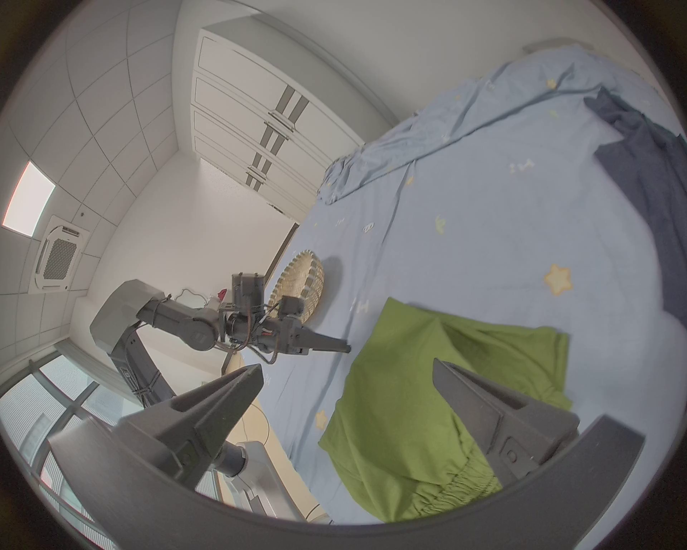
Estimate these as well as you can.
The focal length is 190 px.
Input: How far is it from the spot at pixel 355,332 over to the spot at pixel 197,174? (in metres)
Output: 4.091 meters.
Input: How far is it from the spot at pixel 237,259 over to the spot at pixel 425,234? (in metres)
Output: 3.481 meters.
Input: How far is it from the spot at pixel 351,253 over to the spot at pixel 198,296? (in metres)
Output: 3.412 meters.
Input: What depth would a depth sensor at the camera report for the spot at pixel 198,296? (in metres)
Output: 2.743 meters.
Input: camera to the spot at pixel 355,332 distance pls
(in metres)
Output: 0.359 meters.
Input: what is distance of the spot at pixel 419,408 to the camera
(in metres)
Output: 0.189 meters.
Input: What's the camera's distance to the spot at pixel 425,234? (in metres)
Output: 0.347 meters.
Input: How far into the scene is the spot at pixel 197,174, counting from the camera? (in metres)
Output: 2.649 meters.
